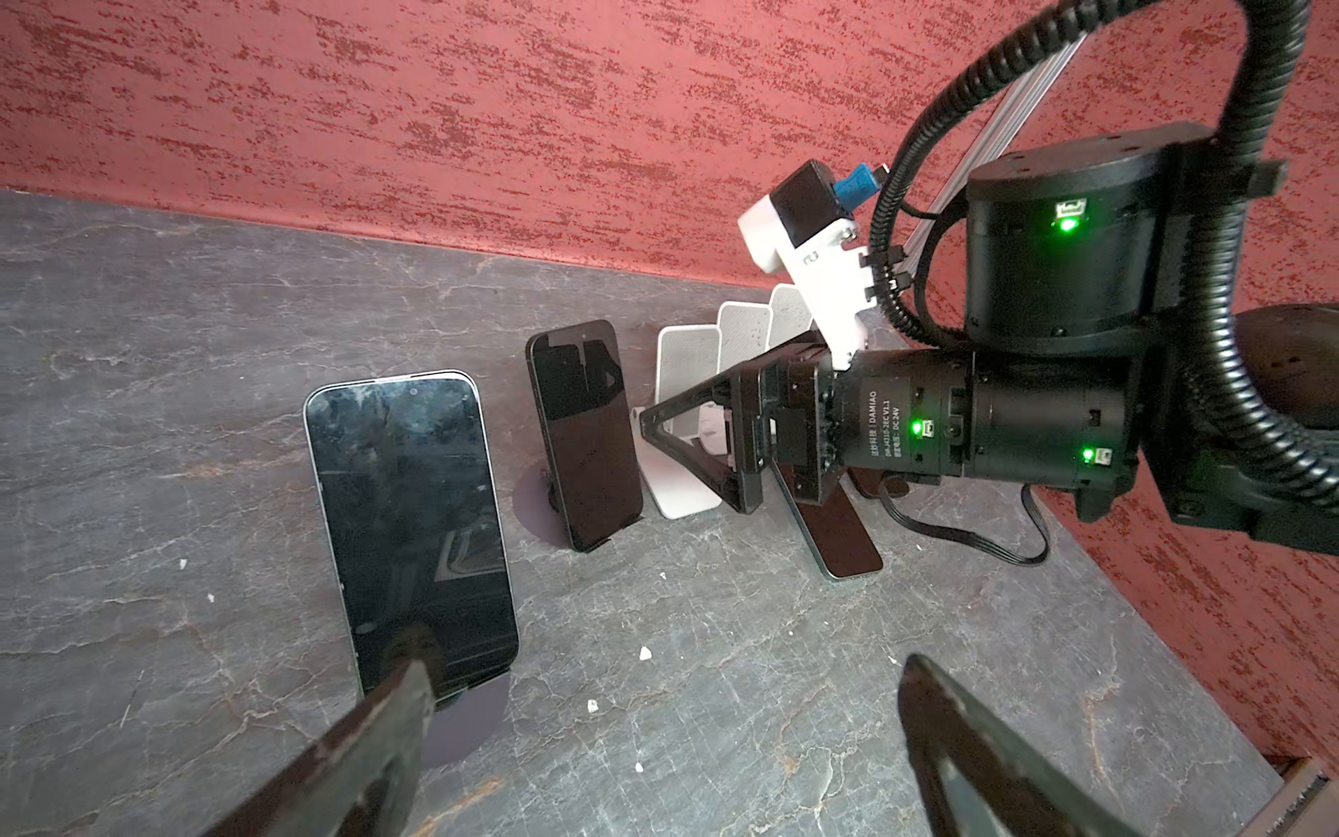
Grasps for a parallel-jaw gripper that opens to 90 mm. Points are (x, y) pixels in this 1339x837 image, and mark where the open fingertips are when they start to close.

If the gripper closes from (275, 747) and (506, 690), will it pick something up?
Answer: No

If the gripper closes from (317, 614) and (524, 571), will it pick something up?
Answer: Yes

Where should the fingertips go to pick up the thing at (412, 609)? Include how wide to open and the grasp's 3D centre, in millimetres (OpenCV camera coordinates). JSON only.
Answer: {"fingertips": [[301, 517], [506, 487]], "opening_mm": 85, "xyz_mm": [-119, 38, 223]}

